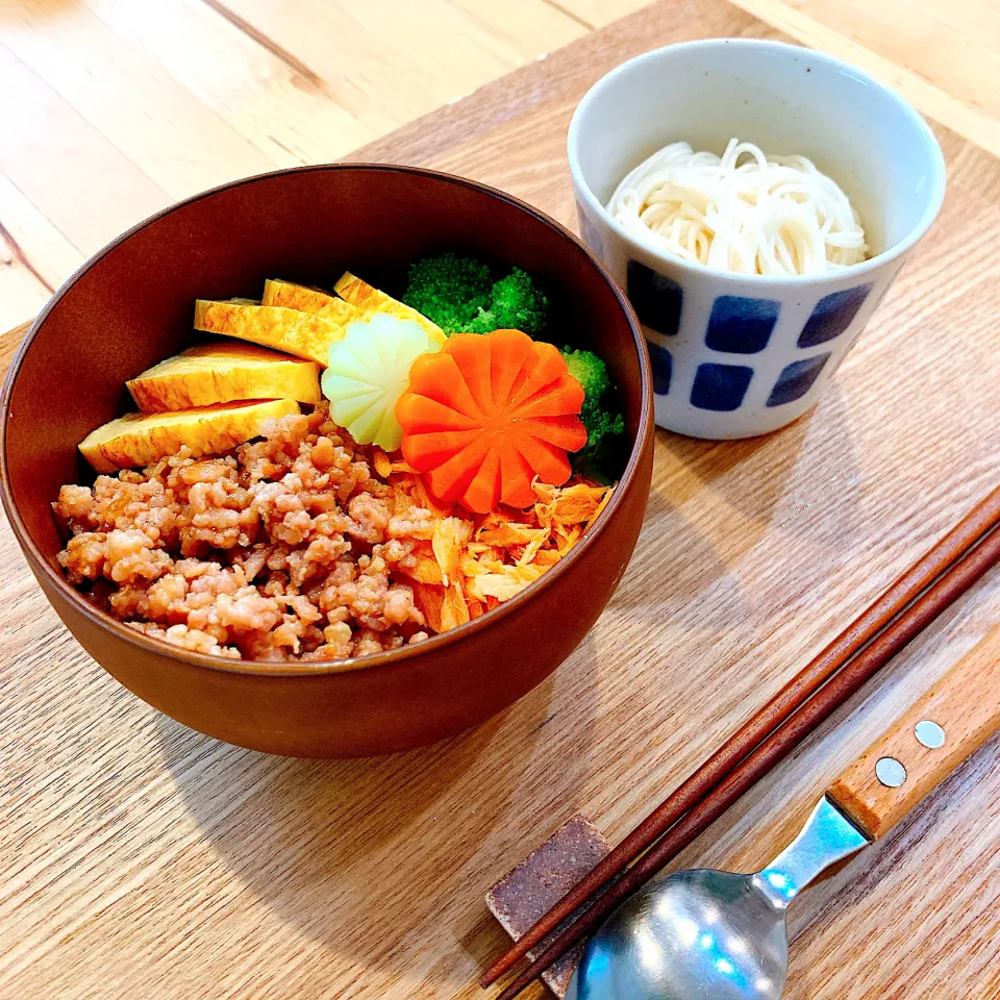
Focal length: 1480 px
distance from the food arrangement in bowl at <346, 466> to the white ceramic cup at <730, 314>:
0.081 m
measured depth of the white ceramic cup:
0.291 m
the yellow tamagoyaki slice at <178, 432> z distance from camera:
0.280 m
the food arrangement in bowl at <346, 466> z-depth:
0.280 m
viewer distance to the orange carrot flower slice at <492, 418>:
0.283 m
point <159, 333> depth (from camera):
0.300 m
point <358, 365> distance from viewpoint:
0.281 m
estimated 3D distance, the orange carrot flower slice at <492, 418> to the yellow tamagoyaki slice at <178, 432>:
0.059 m
